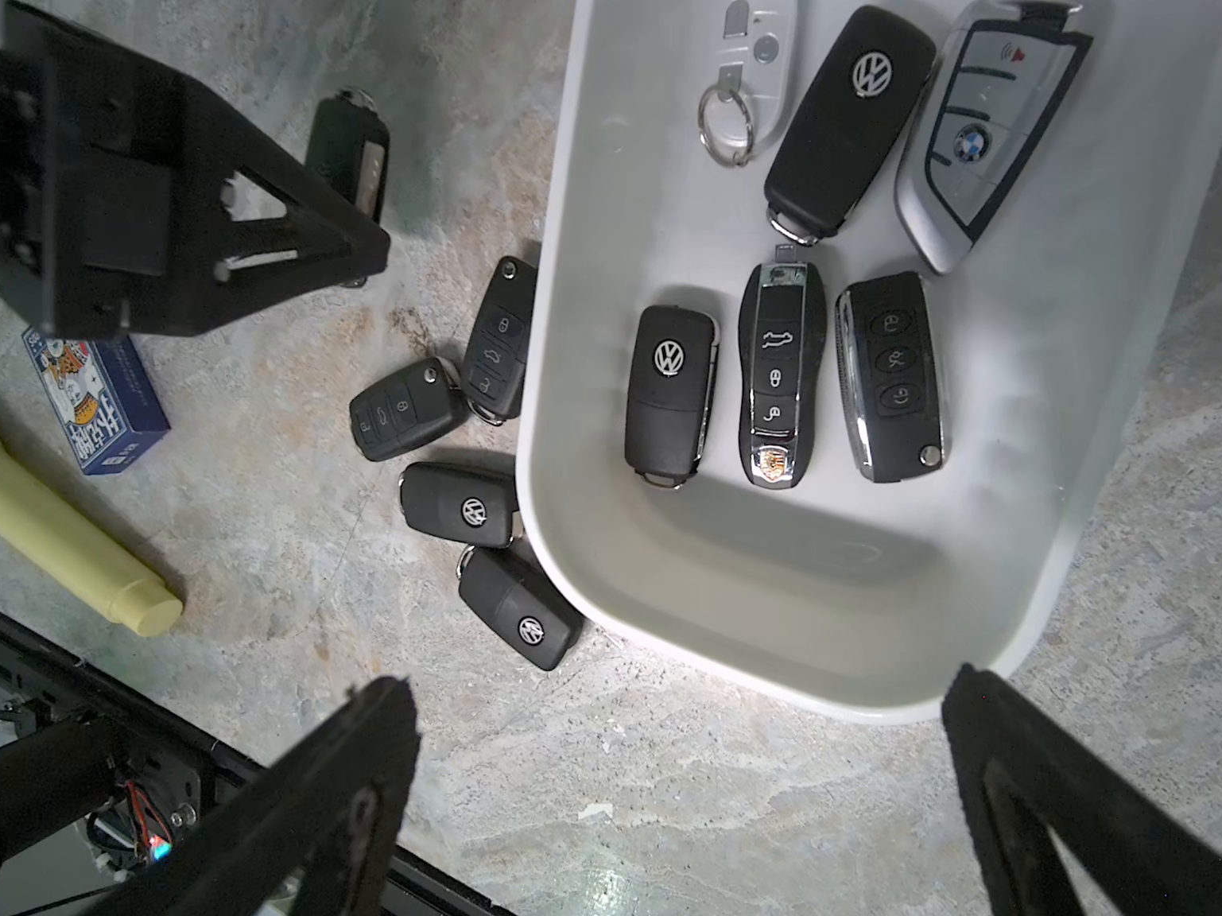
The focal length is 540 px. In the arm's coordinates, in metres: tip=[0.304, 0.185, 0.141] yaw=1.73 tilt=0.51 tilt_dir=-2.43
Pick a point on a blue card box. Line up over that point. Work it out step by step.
Blue card box: at (99, 397)
Where the gripper would land: (757, 611)
Error right in the picture ≈ -0.383 m
Error up in the picture ≈ 0.084 m
Picture right, in the arm's axes = (cos(yaw), sin(yaw)) = (cos(1.73), sin(1.73)) = (-0.159, 0.987)
Picture up, in the arm's axes = (-sin(yaw), cos(yaw)) = (-0.987, -0.159)
Move = error right × picture right + error up × picture up = -0.383 × (-0.159, 0.987) + 0.084 × (-0.987, -0.159) = (-0.022, -0.391) m
Goal = tip + move = (0.304, 0.185) + (-0.022, -0.391) = (0.282, -0.206) m
Distance to move = √((-0.022)² + (-0.391)²) = 0.392 m
Already lined up (within 0.02 m)? 0.392 ≥ 0.02, so no
